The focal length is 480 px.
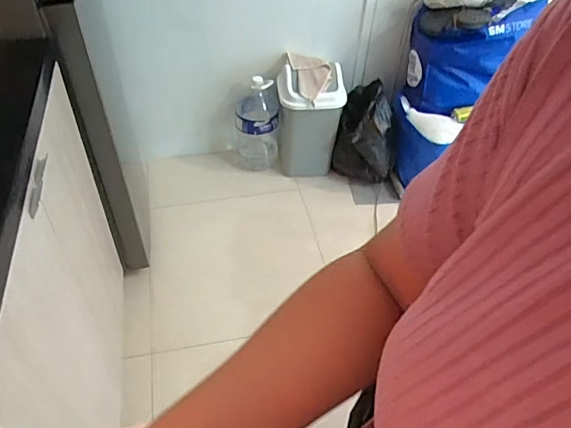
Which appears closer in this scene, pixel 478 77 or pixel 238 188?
pixel 478 77

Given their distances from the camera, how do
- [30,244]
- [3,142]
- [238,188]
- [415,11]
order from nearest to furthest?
[30,244], [3,142], [415,11], [238,188]

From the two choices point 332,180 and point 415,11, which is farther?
point 332,180

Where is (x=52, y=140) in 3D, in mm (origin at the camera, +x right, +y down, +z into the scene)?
(-497, -156, 998)

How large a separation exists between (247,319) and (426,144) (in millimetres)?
870

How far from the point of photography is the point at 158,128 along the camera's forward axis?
1.81 meters

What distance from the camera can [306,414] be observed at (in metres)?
0.35

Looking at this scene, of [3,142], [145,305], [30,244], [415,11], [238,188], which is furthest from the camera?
[238,188]

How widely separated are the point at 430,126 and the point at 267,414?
1.50m

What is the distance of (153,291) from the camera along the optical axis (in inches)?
58.56

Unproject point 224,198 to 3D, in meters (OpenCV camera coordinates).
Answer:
(-0.228, -0.059, 1.767)

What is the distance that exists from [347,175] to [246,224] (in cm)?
43.9

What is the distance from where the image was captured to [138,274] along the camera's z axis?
1493 millimetres

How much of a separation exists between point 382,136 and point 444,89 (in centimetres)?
25.4

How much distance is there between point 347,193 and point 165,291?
2.543 feet

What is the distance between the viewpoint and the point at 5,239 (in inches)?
26.00

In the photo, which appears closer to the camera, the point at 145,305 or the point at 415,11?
the point at 145,305

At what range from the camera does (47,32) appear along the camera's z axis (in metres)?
0.94

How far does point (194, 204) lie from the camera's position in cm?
172.9

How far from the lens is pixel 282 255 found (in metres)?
1.74

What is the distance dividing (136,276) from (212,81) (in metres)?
0.73

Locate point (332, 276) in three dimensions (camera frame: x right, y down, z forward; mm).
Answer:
(37, 49, 385)

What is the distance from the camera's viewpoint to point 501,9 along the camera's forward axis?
1.56 meters
